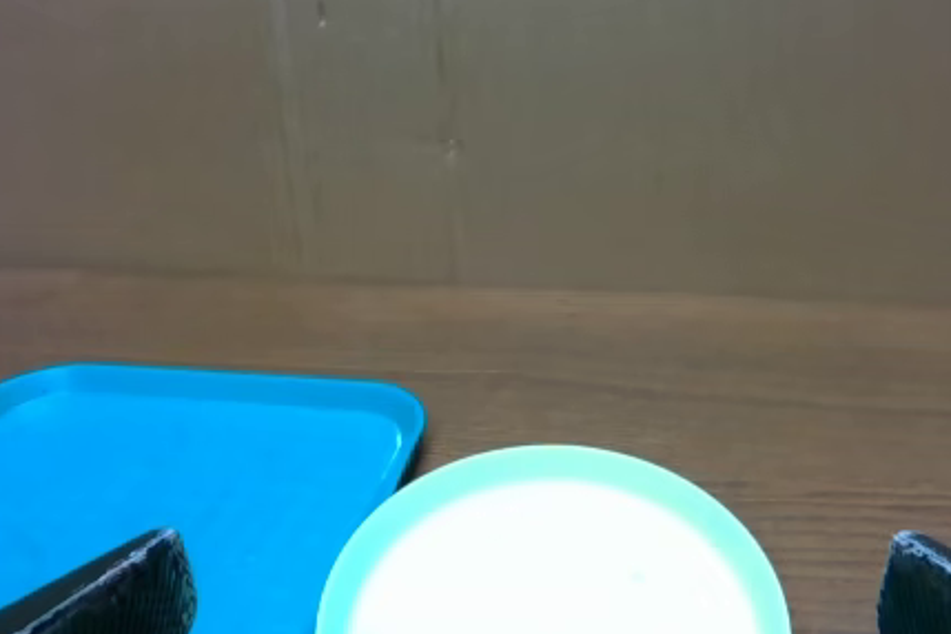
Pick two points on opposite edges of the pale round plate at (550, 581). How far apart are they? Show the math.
True size ≈ 18.3 cm
Edge pixels: (331, 576), (774, 576)
Size in pixels = 774 - 331 = 443 px
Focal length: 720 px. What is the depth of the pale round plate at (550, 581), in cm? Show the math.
Distance = focal length · true size / size in pixels = 720 · 18.3 / 443 = 29.7 cm
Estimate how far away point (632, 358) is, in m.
0.525
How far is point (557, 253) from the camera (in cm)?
63.6
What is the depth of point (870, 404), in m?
0.463
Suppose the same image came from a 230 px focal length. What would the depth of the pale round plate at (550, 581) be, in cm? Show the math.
Distance = focal length · true size / size in pixels = 230 · 18.3 / 443 = 9.5 cm
